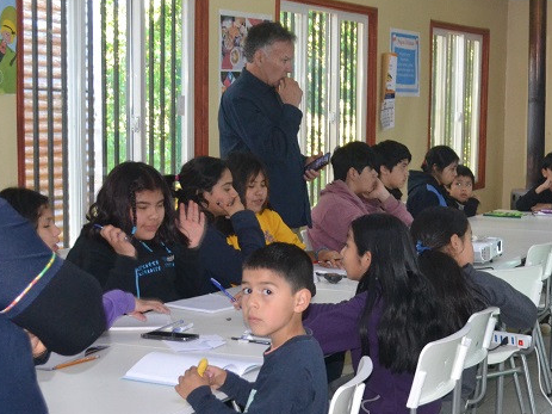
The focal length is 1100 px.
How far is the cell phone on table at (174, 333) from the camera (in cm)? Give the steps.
Endpoints: (141, 333), (199, 337)
True span ≈ 16.7 cm
Apparent span = sqrt((199 - 141)^2 + (337 - 333)^2) = 58 px
Distance from the camera = focal length * true span / apparent span = 1100 * 16.7 / 58 = 316.7 cm
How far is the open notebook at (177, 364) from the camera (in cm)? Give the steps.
Endpoints: (133, 364), (251, 372)
True span ≈ 29.7 cm
Apparent span = sqrt((251 - 133)^2 + (372 - 364)^2) = 118 px
Distance from the camera = focal length * true span / apparent span = 1100 * 29.7 / 118 = 276.9 cm
